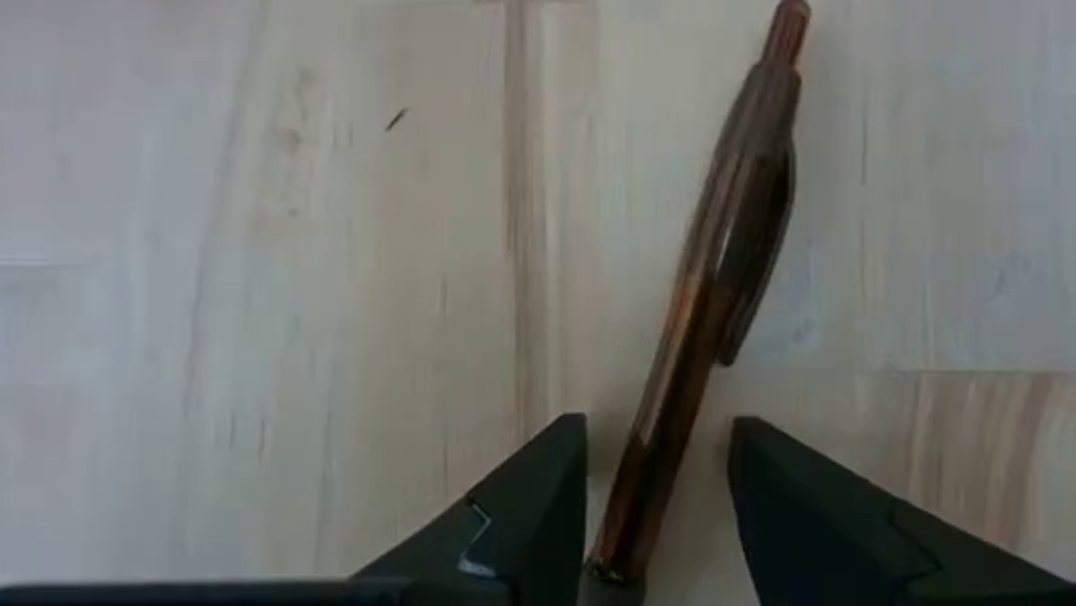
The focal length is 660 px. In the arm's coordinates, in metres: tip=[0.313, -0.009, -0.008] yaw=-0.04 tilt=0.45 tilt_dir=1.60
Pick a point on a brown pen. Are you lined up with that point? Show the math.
Brown pen: at (745, 200)
Going straight down, the gripper lands at: (661, 444)
Offset right in the image: about 0.013 m
Offset up in the image: about 0.039 m
Image right, in the arm's axes = (cos(yaw), sin(yaw)) = (cos(-0.04), sin(-0.04)) = (0.999, -0.040)
Image up, in the arm's axes = (-sin(yaw), cos(yaw)) = (0.040, 0.999)
Move = offset right * image right + offset up * image up = 0.013 * (0.999, -0.040) + 0.039 * (0.040, 0.999) = (0.015, 0.038) m
Target = tip + move = (0.313, -0.009) + (0.015, 0.038) = (0.328, 0.029) m
Distance to move = sqrt(0.015^2 + 0.038^2) = 0.041 m
Lined up (within 0.02 m)? 0.041 >= 0.02, so no
